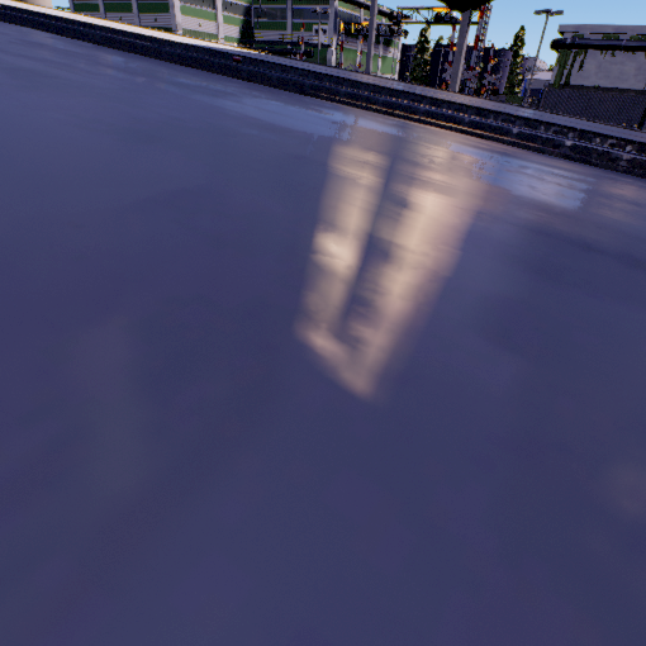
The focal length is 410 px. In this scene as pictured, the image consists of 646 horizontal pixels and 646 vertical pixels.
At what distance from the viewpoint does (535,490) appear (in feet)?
0.92

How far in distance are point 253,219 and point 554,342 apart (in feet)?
1.52

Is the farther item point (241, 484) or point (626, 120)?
point (626, 120)

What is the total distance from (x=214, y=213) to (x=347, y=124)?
4.03 feet

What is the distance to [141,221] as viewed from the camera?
23.2 inches

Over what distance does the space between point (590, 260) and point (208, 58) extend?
6147 mm

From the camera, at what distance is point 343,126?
1622mm

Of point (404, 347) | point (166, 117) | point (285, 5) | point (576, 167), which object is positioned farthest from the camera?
point (285, 5)

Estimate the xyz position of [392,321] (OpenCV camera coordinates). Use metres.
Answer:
(0.08, 0.00, 0.45)

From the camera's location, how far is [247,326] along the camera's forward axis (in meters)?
0.41

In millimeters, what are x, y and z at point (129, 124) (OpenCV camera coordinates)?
(-492, -508, 1088)

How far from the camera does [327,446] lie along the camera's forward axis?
11.6 inches

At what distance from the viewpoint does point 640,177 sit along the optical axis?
64.8 inches

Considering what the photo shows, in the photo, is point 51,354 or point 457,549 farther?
point 51,354

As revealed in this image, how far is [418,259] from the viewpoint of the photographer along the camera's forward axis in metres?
0.61

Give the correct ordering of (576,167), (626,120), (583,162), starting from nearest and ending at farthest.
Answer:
(576,167) → (583,162) → (626,120)

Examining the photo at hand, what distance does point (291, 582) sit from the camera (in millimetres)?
216

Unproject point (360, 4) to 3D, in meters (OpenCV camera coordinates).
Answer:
(6.04, -49.64, 64.14)

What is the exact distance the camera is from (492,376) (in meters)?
0.39

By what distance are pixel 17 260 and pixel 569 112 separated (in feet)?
147

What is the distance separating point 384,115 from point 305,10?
3097 inches

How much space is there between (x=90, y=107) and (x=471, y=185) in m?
1.09

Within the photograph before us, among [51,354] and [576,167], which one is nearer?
[51,354]
